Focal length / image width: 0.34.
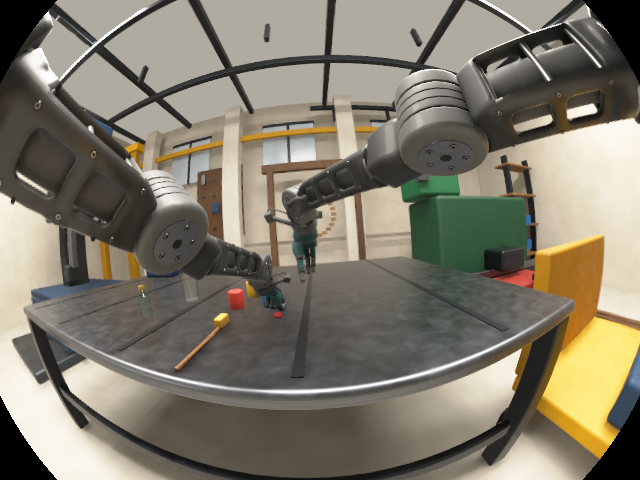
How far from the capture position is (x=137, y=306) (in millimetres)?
687

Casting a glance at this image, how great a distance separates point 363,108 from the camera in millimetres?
3969

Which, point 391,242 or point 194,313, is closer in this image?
point 194,313

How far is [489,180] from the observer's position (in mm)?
4004

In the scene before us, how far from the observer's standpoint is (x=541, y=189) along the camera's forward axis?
2.451 m

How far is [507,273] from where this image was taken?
5.723ft

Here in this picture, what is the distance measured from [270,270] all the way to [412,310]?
443 mm

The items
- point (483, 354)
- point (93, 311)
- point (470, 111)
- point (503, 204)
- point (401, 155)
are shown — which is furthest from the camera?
point (503, 204)

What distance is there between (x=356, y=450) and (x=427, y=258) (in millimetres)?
1978

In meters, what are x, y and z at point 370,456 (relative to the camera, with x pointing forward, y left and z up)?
(0.640, -0.246, -1.054)

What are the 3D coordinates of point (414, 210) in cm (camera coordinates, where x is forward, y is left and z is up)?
(241.1, -114.5, 35.7)

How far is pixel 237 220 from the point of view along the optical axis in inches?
154.43

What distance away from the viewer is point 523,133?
11.9 centimetres

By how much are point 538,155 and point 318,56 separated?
14.451 ft

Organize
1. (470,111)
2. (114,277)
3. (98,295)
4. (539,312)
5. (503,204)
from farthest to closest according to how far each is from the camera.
(114,277), (503,204), (98,295), (539,312), (470,111)

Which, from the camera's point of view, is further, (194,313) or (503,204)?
(503,204)

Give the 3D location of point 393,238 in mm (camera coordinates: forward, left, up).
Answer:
(4405, -1572, 32)

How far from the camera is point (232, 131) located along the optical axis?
12.717 ft

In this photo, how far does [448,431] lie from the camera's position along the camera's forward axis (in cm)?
66.4

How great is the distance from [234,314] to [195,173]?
4.654 meters

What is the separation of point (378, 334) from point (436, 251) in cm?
181.9

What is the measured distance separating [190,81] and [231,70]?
771mm

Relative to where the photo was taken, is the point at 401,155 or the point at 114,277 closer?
the point at 401,155
